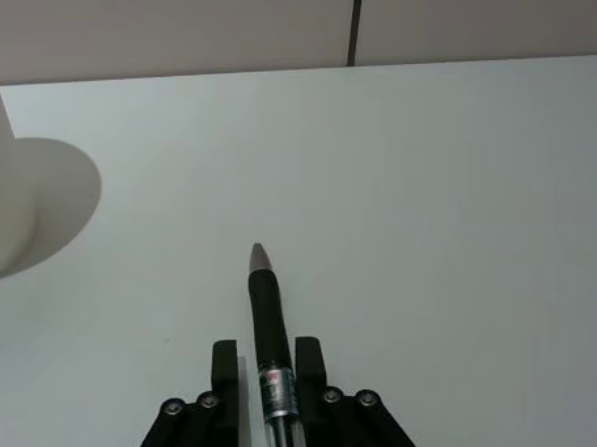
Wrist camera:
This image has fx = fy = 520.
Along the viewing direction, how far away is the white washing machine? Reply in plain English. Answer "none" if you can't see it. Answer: none
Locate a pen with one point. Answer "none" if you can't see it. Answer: x=265, y=298
